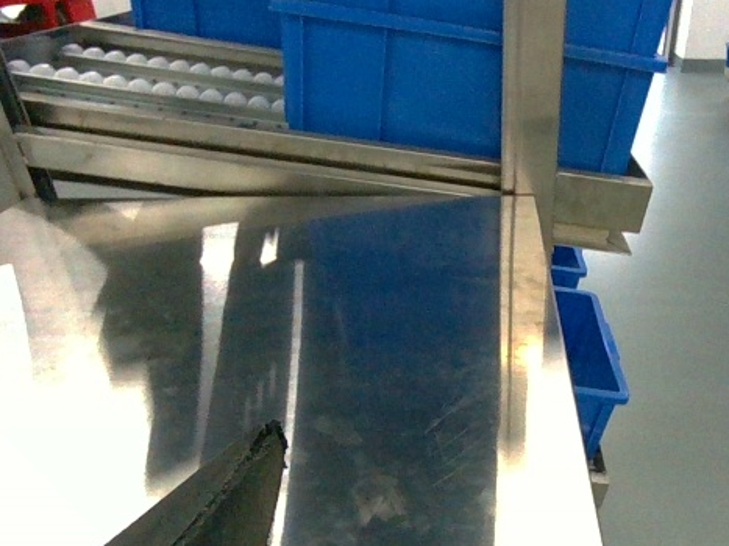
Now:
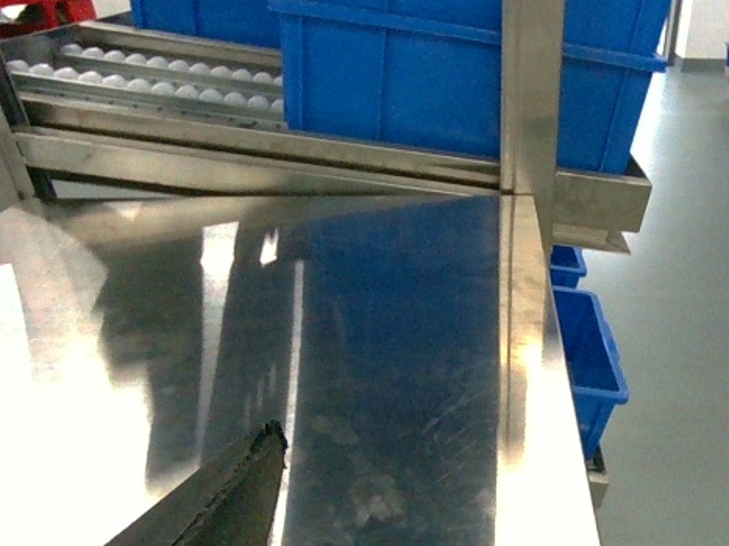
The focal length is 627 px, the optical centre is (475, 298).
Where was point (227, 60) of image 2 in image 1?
[227, 60]
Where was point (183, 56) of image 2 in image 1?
[184, 57]
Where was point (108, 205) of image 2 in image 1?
[109, 205]
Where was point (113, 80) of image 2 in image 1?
[114, 80]
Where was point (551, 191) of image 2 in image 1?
[552, 191]
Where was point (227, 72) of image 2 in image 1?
[227, 72]
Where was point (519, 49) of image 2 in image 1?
[520, 49]
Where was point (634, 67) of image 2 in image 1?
[635, 68]
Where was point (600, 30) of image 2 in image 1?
[601, 30]
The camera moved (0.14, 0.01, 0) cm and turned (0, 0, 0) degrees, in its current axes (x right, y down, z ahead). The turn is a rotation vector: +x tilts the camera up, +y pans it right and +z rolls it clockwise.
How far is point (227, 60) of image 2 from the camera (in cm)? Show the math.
Match in image 1: (227, 60)
Lens distortion: small
Corrected for the turn = (227, 60) rotated by (0, 0, 0) degrees = (227, 60)
Disparity in x = 227 - 227 = 0 px, too small to triangulate
Depth by eye ~ 114.8 cm
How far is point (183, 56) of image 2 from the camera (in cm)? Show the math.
Match in image 1: (184, 57)
Lens distortion: small
Corrected for the turn = (184, 57) rotated by (0, 0, 0) degrees = (184, 57)
Disparity in x = 184 - 183 = 1 px, too small to triangulate
Depth by eye ~ 114.6 cm
